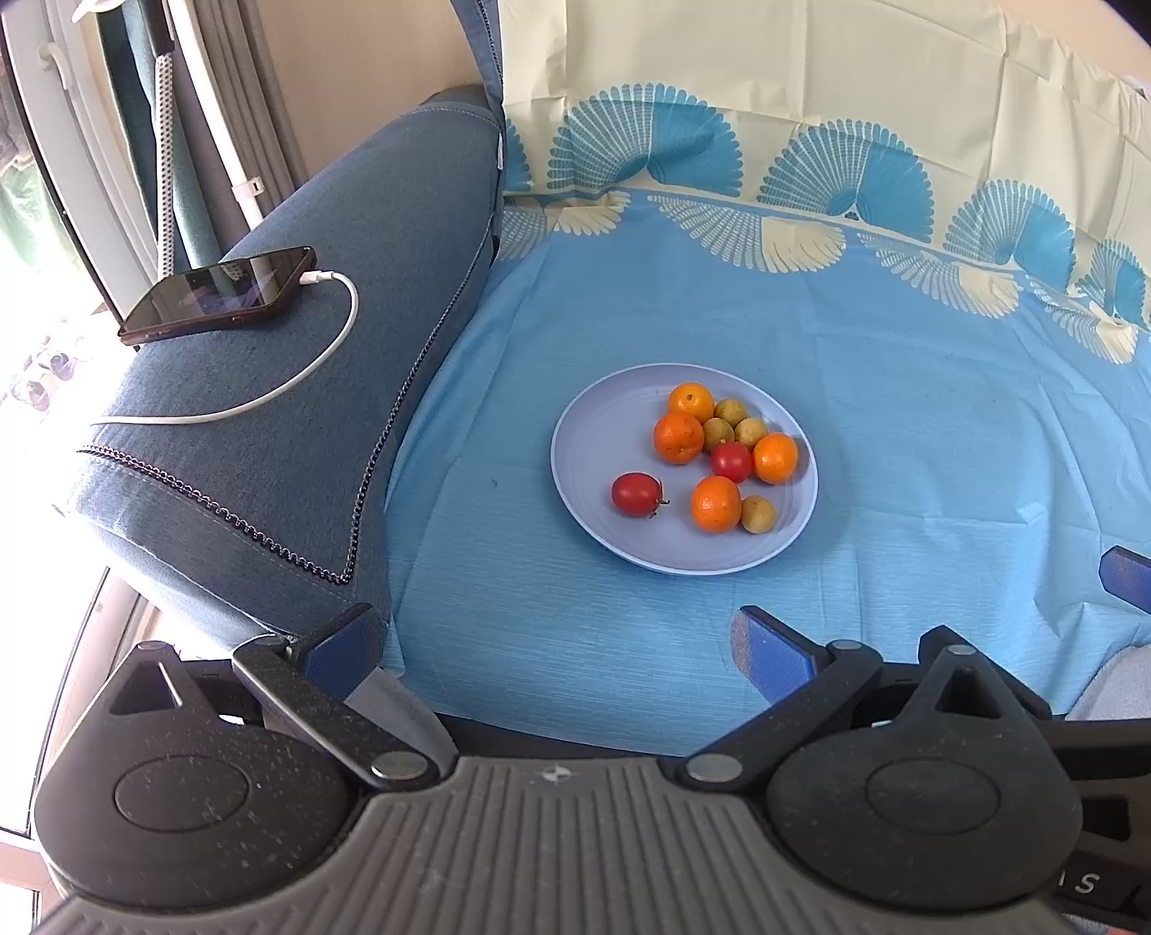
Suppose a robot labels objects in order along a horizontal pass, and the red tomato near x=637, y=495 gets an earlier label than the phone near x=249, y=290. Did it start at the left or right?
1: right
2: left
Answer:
1
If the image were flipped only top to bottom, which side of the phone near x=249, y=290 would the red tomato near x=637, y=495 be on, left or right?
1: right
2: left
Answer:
1
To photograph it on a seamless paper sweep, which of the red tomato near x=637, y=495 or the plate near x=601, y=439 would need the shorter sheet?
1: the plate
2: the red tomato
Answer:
2
